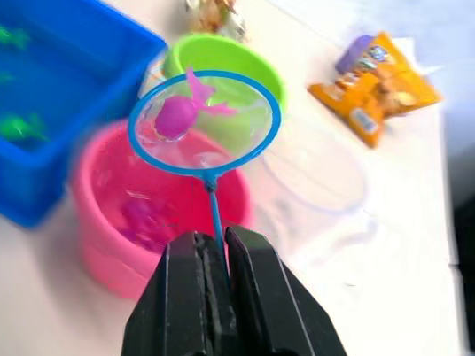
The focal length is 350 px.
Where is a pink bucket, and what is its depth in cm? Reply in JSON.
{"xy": [131, 263], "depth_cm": 19.6}
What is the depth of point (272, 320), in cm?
5.9
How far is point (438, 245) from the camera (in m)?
0.46
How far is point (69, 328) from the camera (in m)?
0.24
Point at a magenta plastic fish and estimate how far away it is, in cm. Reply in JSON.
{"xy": [176, 117], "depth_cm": 18.2}
